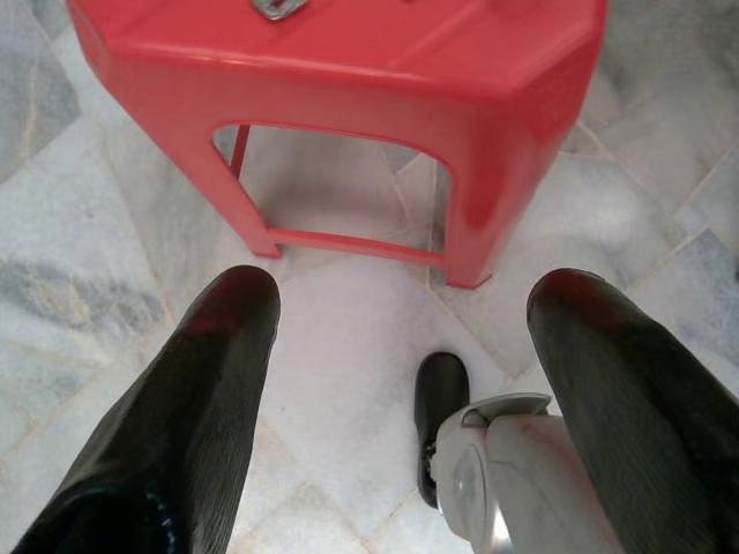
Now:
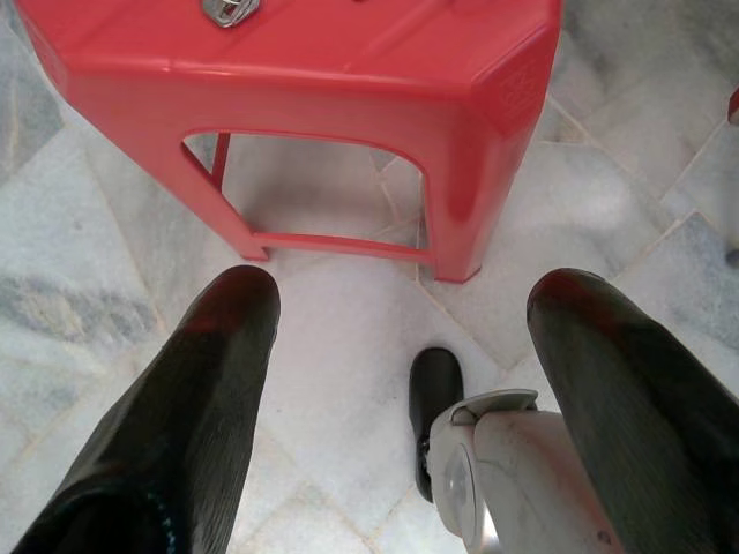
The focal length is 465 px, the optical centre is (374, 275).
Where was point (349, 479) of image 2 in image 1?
[350, 480]
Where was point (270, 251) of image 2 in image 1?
[283, 248]
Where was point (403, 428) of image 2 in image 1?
[407, 431]
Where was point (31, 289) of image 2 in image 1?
[40, 275]
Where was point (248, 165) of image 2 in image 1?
[264, 162]
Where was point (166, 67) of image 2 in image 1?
[210, 57]
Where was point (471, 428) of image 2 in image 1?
[483, 430]
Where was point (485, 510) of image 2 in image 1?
[497, 511]
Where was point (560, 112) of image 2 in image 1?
[576, 124]
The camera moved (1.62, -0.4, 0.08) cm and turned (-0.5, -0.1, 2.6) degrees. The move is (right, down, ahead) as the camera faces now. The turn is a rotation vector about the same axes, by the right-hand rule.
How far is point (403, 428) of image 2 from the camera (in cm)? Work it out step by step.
Match in image 1: (407, 431)
Lens distortion: small
Without the rotation = (407, 431) rotated by (0.5, 0.1, -2.6) degrees = (415, 425)
Parallax in x = 415 - 403 = 12 px
Pixels from centre = 415 - 374 = 41 px
Depth = (focal length * move right - pixels from centre * move ahead) / parallax = (465 * 1.62 - 41 * 0.08) / 12 = (753.3 - 3.28) / 12 = 750.02 / 12 = 62.5 cm
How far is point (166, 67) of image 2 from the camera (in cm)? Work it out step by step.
Match in image 1: (210, 57)
Lens distortion: small
Without the rotation = (210, 57) rotated by (0.5, 0.1, -2.6) degrees = (200, 60)
Parallax in x = 200 - 166 = 34 px
Pixels from centre = 200 - 374 = -174 px
Depth = (focal length * move right - pixels from centre * move ahead) / parallax = (465 * 1.62 - (-174) * 0.08) / 34 = (753.3 - (-13.92)) / 34 = 767.22 / 34 = 22.6 cm
